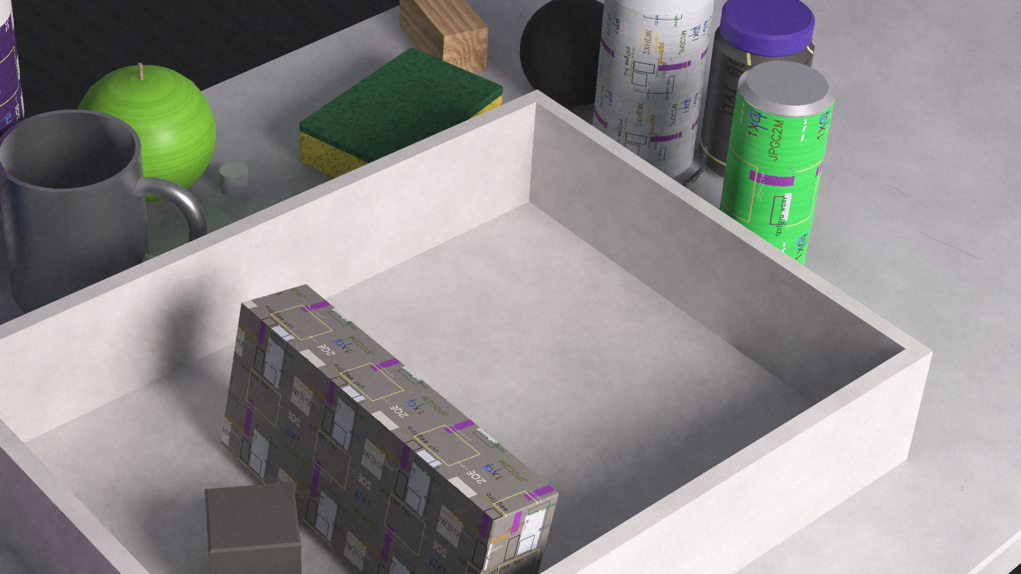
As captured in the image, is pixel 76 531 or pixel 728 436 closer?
pixel 76 531

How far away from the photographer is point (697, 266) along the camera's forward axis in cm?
111.3

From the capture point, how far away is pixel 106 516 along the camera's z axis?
0.99 meters

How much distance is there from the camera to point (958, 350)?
1.13 metres

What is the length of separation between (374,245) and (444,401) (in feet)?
0.71

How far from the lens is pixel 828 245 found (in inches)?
47.21

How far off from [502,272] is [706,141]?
172 millimetres

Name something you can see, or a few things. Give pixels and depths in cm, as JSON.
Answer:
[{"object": "block", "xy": [253, 529], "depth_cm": 92.9}, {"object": "ball", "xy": [564, 50], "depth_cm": 125.5}]

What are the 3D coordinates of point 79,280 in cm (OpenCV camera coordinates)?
(-23.4, -0.3, 108.5)

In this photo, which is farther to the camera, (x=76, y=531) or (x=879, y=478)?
(x=879, y=478)

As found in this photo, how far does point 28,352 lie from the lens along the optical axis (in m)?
1.00

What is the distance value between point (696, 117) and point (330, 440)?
392mm

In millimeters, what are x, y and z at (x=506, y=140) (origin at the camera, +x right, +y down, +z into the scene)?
(-2, -86, 1168)

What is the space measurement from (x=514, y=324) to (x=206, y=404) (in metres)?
0.18

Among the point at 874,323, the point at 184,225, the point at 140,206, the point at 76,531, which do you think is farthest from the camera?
the point at 184,225

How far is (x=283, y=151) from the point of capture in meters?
1.25

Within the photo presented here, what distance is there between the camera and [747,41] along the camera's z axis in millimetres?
1180

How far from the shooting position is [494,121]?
1.15 metres
